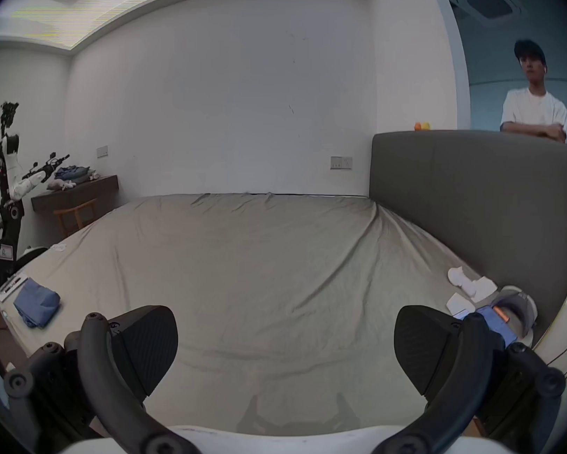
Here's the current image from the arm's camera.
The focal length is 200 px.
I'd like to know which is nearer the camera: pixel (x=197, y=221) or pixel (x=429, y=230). Pixel (x=429, y=230).
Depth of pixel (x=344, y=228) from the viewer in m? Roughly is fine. Around 0.88 m.
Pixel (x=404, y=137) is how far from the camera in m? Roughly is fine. Around 0.90 m.
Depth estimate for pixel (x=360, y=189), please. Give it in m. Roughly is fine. Around 1.49 m.
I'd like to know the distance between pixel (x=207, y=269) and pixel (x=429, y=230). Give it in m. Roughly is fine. Around 0.94 m.
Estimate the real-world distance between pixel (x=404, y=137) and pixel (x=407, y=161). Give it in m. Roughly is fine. Around 0.15 m.
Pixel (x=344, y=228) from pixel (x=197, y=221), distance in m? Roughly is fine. Around 0.72 m.
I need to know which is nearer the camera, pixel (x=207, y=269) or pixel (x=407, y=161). Pixel (x=207, y=269).
